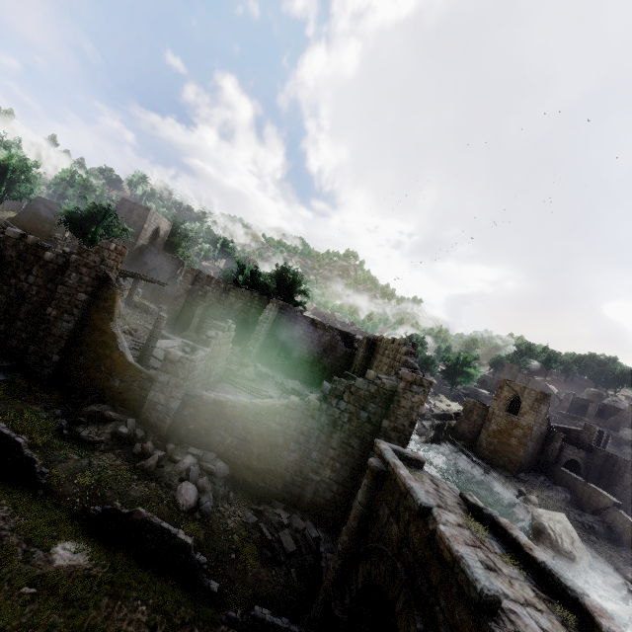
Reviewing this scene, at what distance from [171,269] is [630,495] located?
63.3 m

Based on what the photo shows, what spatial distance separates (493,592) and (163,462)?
11349mm

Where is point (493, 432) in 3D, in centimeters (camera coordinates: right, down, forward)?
(2489, 1629, 4438)

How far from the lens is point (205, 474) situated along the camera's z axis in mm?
12664

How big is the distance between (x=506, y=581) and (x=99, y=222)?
1552 inches

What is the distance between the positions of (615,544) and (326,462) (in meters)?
35.4

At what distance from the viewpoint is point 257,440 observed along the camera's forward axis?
45.0 feet

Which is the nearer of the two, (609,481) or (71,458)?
(71,458)

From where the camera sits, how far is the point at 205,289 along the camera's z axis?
33.9 m

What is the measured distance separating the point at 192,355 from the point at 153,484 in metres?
5.26

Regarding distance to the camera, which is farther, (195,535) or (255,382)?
(255,382)

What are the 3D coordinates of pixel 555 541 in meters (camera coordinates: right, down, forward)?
(19.18, 18.07, 25.31)

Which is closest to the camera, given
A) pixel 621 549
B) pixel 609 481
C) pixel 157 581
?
pixel 157 581

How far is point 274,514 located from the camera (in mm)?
12531

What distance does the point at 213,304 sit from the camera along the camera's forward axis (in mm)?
33844

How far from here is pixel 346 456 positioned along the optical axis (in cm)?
1366

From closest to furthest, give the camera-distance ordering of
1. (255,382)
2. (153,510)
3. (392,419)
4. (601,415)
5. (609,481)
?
(153,510)
(392,419)
(255,382)
(609,481)
(601,415)

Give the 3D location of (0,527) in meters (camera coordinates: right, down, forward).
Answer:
(-7.19, 4.83, 7.20)

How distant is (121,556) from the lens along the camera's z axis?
7727mm

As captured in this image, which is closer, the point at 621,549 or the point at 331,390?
the point at 331,390

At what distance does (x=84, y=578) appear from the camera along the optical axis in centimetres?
710

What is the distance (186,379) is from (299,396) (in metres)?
12.5

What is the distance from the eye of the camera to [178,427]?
44.9ft
